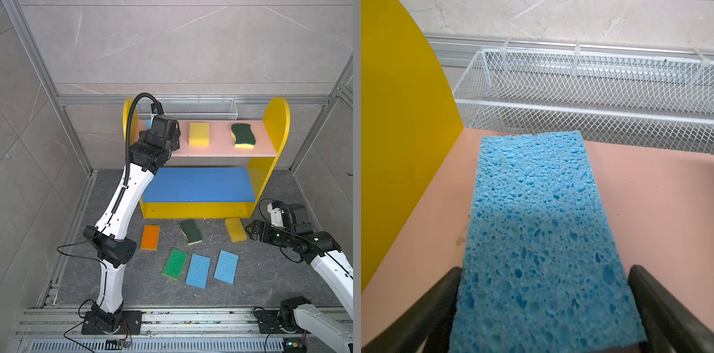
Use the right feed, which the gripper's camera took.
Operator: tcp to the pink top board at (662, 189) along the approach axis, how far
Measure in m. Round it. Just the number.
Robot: 0.05
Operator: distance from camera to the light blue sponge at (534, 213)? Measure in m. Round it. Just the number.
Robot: 0.10
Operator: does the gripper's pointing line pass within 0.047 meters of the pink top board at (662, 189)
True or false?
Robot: False.
